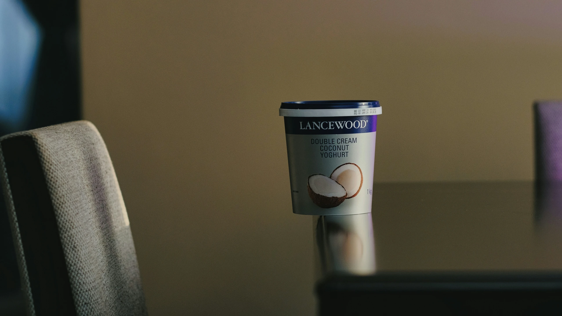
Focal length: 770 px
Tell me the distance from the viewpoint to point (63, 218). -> about 81.5 centimeters
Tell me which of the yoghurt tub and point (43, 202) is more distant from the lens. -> the yoghurt tub
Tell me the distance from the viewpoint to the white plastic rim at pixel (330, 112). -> about 93.4 centimeters
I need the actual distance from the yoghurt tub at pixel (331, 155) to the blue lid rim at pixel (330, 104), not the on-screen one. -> about 6.2 centimeters
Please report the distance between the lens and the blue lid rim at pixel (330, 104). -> about 92.6 centimeters
